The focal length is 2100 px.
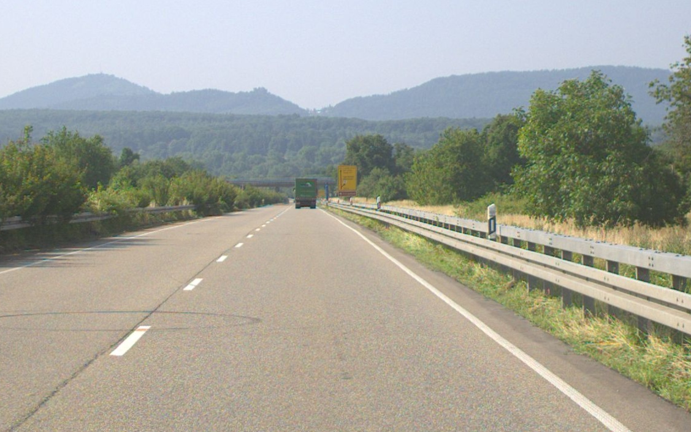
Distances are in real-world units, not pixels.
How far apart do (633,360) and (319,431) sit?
641 centimetres

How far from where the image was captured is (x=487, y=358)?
1867 centimetres

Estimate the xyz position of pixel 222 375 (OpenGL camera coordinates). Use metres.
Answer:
(-0.99, -1.28, -16.99)

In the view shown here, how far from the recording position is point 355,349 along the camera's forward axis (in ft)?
64.6

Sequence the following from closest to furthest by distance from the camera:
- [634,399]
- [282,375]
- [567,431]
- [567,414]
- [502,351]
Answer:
[567,431]
[567,414]
[634,399]
[282,375]
[502,351]

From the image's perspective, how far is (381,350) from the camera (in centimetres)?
1929

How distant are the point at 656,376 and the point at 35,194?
114 ft

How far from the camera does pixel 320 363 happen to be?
18.1 meters

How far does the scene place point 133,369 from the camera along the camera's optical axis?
1754 centimetres

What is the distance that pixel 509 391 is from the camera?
15.8 metres

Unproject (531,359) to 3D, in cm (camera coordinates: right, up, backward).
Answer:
(165, -126, -1862)

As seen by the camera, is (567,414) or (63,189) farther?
(63,189)

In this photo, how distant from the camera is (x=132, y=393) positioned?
1564 centimetres

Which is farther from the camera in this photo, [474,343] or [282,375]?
[474,343]

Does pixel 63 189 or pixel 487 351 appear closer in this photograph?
pixel 487 351

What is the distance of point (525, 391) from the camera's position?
1580 centimetres

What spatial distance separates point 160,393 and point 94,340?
5120mm

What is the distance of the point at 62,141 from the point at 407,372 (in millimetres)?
40778

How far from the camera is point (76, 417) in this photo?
13.9 metres

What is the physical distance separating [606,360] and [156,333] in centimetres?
529

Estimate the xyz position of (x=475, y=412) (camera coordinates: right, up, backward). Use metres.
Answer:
(0.89, -1.33, -14.32)

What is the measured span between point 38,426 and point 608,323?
10.1 metres

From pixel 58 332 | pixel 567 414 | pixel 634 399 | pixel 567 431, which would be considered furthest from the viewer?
pixel 58 332
